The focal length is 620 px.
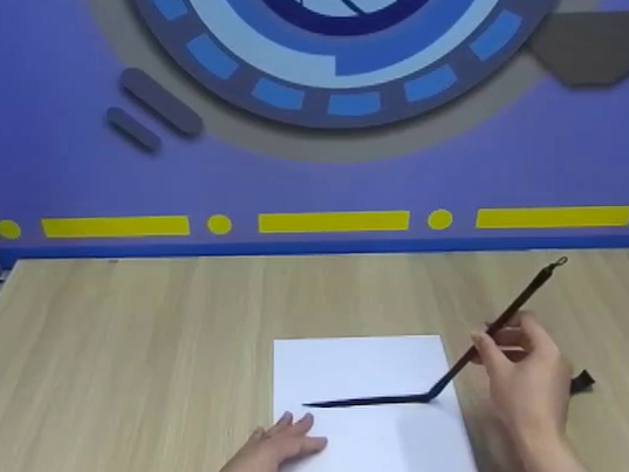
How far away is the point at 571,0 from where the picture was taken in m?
0.730

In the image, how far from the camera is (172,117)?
0.806 m

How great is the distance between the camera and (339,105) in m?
0.800

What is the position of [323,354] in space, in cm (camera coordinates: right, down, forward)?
(1.0, 14.8, 77.6)

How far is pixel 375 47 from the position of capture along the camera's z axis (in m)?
0.760

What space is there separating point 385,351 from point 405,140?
0.929 feet

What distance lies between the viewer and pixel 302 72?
772mm

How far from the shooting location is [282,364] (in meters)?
0.762

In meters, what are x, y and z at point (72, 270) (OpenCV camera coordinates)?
(-0.361, 0.052, 0.910)

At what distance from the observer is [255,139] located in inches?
32.75

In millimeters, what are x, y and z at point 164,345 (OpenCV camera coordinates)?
(-193, 141, 789)

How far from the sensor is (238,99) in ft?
2.604

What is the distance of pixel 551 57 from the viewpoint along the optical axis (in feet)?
2.542
